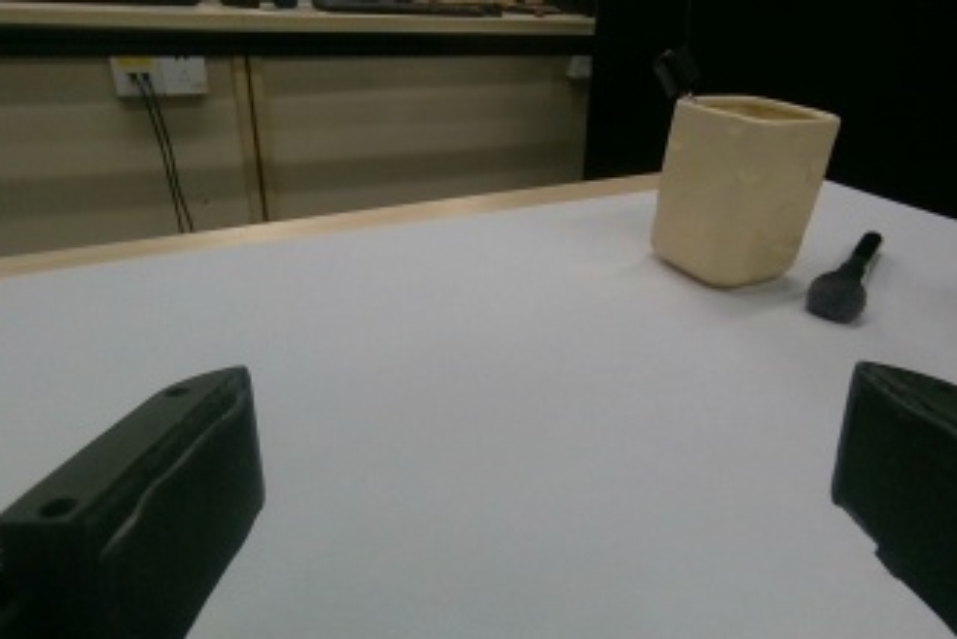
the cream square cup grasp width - 3.9 inches
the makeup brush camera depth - 15.3 inches
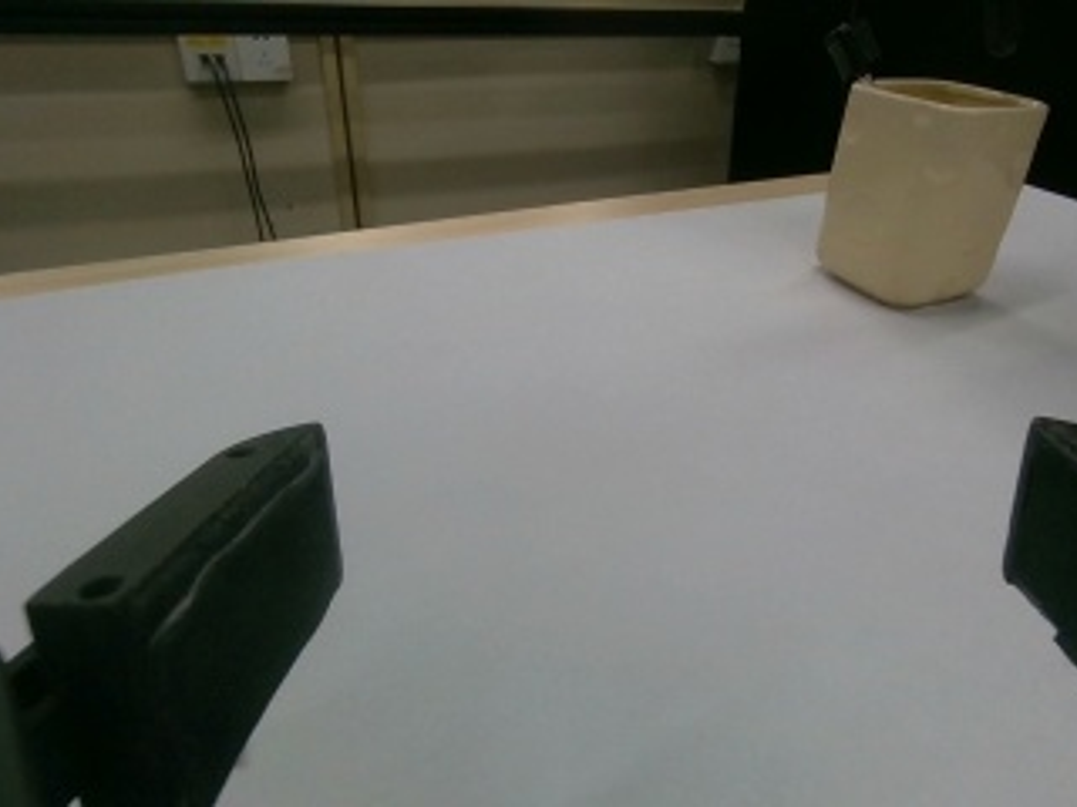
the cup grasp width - 3.8 inches
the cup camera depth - 14.6 inches
